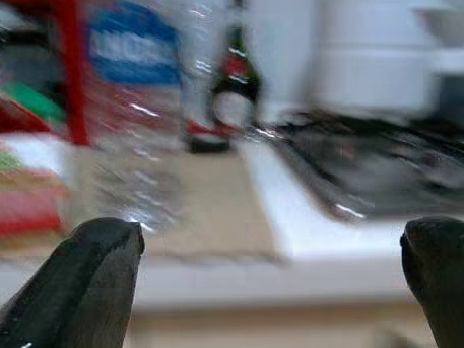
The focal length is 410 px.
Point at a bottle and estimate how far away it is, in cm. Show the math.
Position in the image: (133, 106)
Edge pixels: (85, 97), (180, 97)
Span in pixels = 180 − 85 = 95 px
Physical span ≈ 6.9 cm
Distance from the camera = focal length × physical span / span in pixels = 410 × 6.9 / 95 = 29.8 cm
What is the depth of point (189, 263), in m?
0.294
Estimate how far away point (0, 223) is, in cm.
27.5
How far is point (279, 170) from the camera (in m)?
0.483
